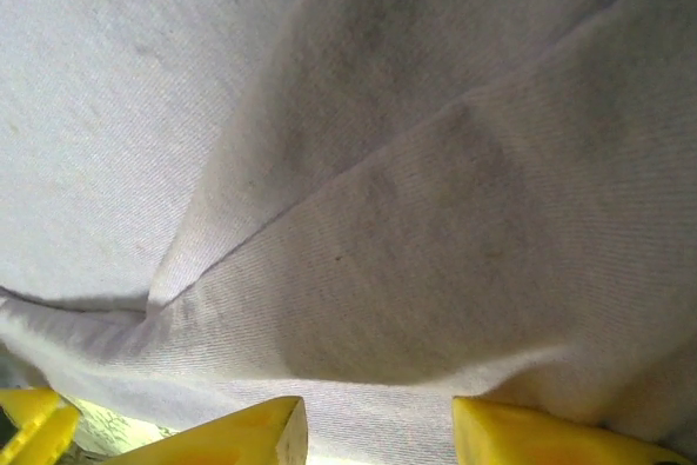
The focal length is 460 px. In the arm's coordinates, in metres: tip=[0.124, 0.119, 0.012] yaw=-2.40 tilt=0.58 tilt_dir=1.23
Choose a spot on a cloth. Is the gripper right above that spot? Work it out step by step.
Cloth: at (474, 185)
Going straight down, the gripper lands at: (402, 385)
Error right in the picture ~ 0.008 m
Error up in the picture ~ 0.051 m
Picture right, in the arm's axes = (cos(yaw), sin(yaw)) = (cos(-2.40), sin(-2.40)) = (-0.737, -0.675)
Picture up, in the arm's axes = (-sin(yaw), cos(yaw)) = (0.675, -0.737)
Move = error right * picture right + error up * picture up = 0.008 * (-0.737, -0.675) + 0.051 * (0.675, -0.737) = (0.029, -0.043) m
Target = tip + move = (0.124, 0.119) + (0.029, -0.043) = (0.153, 0.076) m
Length of the move = sqrt(0.029**2 + (-0.043)**2) = 0.052 m
Lined up (within 0.02 m)? 0.052 >= 0.02, so no
